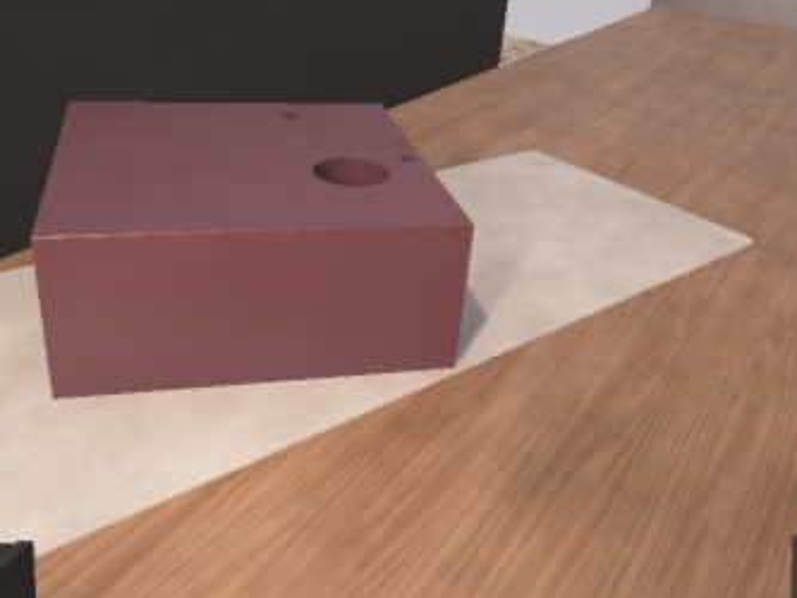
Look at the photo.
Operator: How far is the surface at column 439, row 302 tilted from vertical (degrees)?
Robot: ~0°.
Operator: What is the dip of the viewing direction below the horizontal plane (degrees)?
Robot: ~29°.
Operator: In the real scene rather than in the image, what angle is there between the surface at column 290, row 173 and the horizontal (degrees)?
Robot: ~0°.
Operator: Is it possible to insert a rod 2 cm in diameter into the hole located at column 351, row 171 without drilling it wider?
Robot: Yes.
